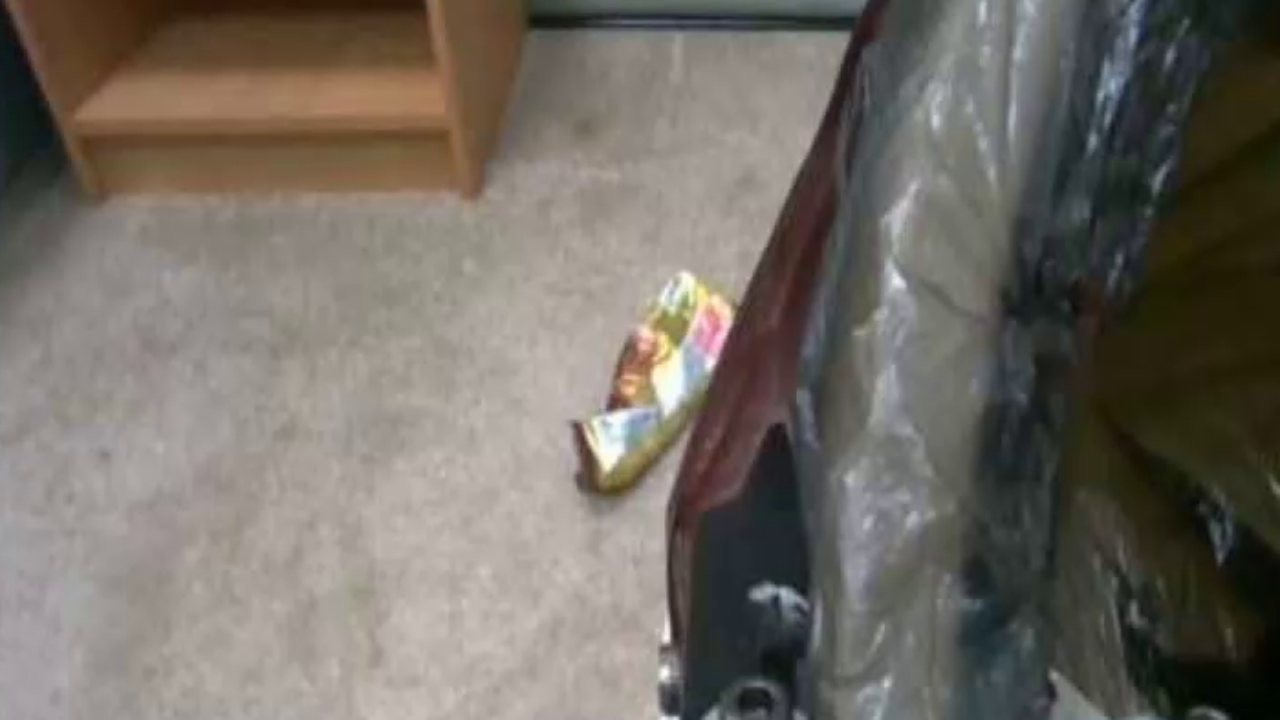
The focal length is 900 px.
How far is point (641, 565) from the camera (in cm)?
61.4
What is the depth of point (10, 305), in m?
0.796
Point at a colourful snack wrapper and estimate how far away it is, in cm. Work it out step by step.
Location: (669, 354)
Opposite edges: (589, 488), (713, 292)
Apparent span = √((713 - 589)² + (488 - 292)²) = 232 px
True span ≈ 18.0 cm
Depth = focal length · true span / apparent span = 900 · 18.0 / 232 = 69.8 cm
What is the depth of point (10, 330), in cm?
77.5
